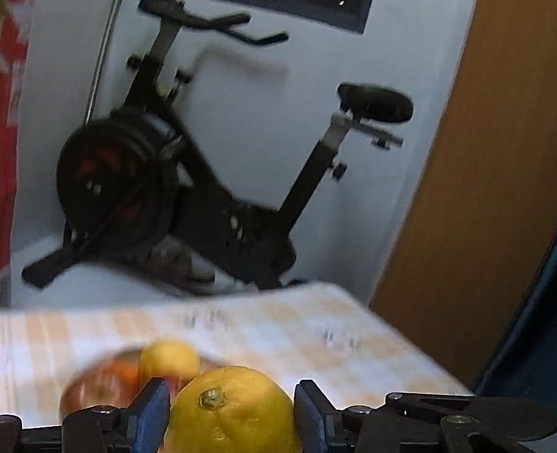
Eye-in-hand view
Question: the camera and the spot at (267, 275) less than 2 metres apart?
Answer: Yes

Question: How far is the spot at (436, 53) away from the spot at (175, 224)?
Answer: 1.01 metres

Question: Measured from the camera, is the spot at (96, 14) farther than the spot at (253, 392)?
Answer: Yes

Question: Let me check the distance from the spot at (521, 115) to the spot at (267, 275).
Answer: 0.86 metres

